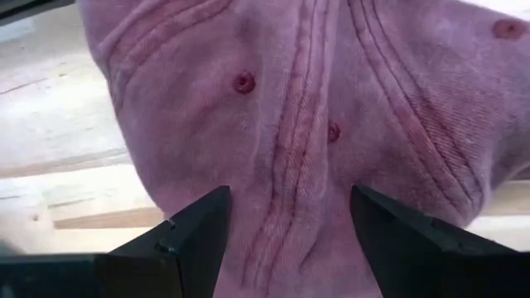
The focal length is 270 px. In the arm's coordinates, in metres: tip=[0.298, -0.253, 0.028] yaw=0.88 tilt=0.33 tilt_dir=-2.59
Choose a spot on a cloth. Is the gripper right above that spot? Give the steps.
Cloth: pixel (293, 99)
Spot straight below the gripper: (299, 189)
Error right in the image ≈ -0.005 m
Error up in the image ≈ 0.037 m
Image right, in the arm's axes = (cos(yaw), sin(yaw)) = (cos(0.88), sin(0.88)) = (0.637, 0.771)
Image up, in the arm's axes = (-sin(yaw), cos(yaw)) = (-0.771, 0.637)
Move = error right × image right + error up × image up = -0.005 × (0.637, 0.771) + 0.037 × (-0.771, 0.637) = (-0.032, 0.020) m
Target = tip + move = (0.298, -0.253) + (-0.032, 0.020) = (0.266, -0.233) m
Distance to move = √((-0.032)² + 0.020²) = 0.038 m
Lined up (within 0.02 m)? 0.038 ≥ 0.02, so no
